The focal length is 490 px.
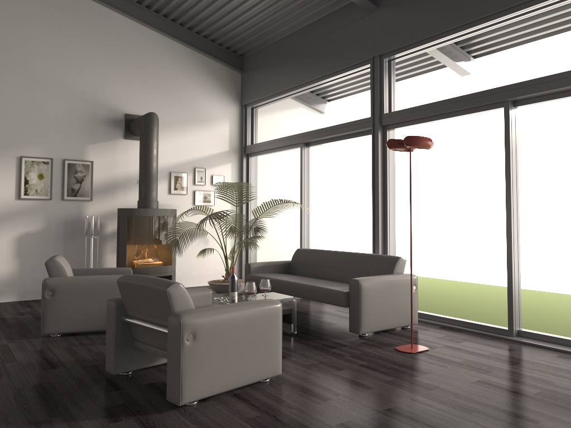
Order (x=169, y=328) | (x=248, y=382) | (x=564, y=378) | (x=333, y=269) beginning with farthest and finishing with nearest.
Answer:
1. (x=333, y=269)
2. (x=564, y=378)
3. (x=248, y=382)
4. (x=169, y=328)

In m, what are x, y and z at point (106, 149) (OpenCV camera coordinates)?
(-2.64, -0.67, 7.27)

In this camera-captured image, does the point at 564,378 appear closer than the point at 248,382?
No

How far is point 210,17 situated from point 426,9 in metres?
3.48

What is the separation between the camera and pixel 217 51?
8.38m

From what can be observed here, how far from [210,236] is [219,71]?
2.81 metres

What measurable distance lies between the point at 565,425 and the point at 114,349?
2767 millimetres

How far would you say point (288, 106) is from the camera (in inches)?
363

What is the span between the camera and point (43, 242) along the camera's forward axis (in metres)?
6.74

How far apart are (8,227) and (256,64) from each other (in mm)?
4443

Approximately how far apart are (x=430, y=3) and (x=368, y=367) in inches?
152

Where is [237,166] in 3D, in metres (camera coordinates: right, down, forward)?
(-0.83, -0.48, 8.53)

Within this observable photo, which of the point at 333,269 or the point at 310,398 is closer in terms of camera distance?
the point at 310,398

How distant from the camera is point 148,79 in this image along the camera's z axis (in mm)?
7677

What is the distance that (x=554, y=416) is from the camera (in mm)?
2760

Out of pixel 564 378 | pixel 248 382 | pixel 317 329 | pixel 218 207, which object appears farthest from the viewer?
pixel 218 207

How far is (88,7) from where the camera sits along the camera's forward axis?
283 inches

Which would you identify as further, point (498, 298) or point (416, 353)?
point (498, 298)

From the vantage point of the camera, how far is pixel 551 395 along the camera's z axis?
3077 mm

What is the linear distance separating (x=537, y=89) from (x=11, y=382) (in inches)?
186

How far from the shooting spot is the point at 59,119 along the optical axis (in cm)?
692

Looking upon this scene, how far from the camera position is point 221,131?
8385 millimetres

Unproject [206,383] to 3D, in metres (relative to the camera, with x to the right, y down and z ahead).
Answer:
(-0.47, 1.11, 2.92)
